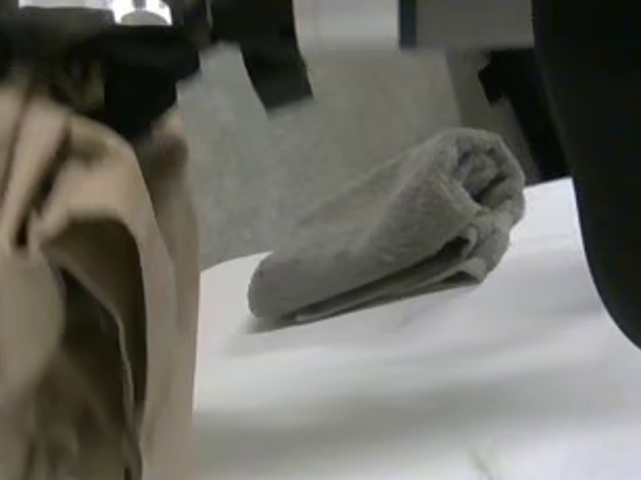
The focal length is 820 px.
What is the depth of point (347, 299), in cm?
66.7
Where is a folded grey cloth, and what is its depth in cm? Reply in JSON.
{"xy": [399, 224], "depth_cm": 59.6}
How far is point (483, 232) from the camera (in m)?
0.605
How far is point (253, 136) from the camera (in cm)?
117.0
